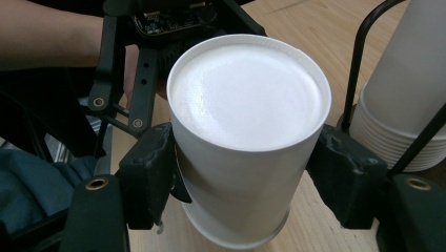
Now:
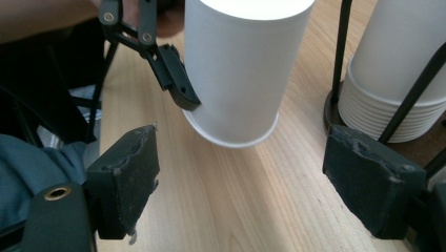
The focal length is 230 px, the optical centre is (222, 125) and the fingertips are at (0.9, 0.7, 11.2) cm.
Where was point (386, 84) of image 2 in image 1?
[398, 119]
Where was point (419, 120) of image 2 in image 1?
[433, 152]
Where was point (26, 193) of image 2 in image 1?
[38, 212]
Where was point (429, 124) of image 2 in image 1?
[443, 156]
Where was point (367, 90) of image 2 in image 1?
[380, 121]
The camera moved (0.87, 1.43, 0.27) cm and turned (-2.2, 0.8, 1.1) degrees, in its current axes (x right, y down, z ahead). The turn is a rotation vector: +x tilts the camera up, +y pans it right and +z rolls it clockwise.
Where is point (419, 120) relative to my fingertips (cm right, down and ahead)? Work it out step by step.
Same point in image 1: (433, 152)
Lens distortion: small
With the camera's turn undone = (433, 152) rotated by (2.2, -0.8, -1.1) degrees = (427, 139)
Parallax in y = 139 - 120 = 19 px
Pixels from centre = 139 - 125 = 14 px
Depth = (focal length * move down - pixels from centre * move ahead) / parallax = (230 * 1.43 - 14 * 0.27) / 19 = (328.9 - 3.78) / 19 = 325.12 / 19 = 17.1 cm
Right of the camera: about 14.8 cm
Down from the camera: about -0.4 cm
From the fingertips = (right, down, depth) - fingertips = (14.8, -0.4, 17.1) - (0.9, 0.7, 11.2) = (13.9, -1.1, 5.9) cm
Between the fingers? no
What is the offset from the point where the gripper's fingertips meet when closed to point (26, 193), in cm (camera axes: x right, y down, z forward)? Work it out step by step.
Same point in image 1: (38, 212)
Lens distortion: small, but the point shifts too little to triangulate reliably
Estimated depth: about 23.4 cm
Right of the camera: about -20.2 cm
Down from the camera: about 7.0 cm
From the fingertips = (right, down, depth) - fingertips = (-20.2, 7.0, 23.4) - (0.9, 0.7, 11.2) = (-21.1, 6.3, 12.2) cm
Between the fingers? no
